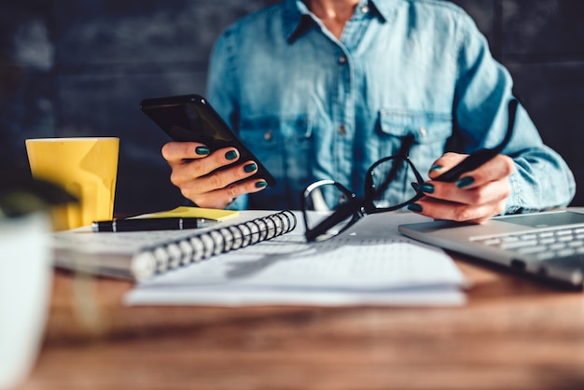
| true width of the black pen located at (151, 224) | 1 cm |
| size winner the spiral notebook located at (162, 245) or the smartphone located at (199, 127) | The spiral notebook |
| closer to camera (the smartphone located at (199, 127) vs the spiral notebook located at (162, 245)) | The spiral notebook |
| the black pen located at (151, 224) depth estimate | 59 cm |
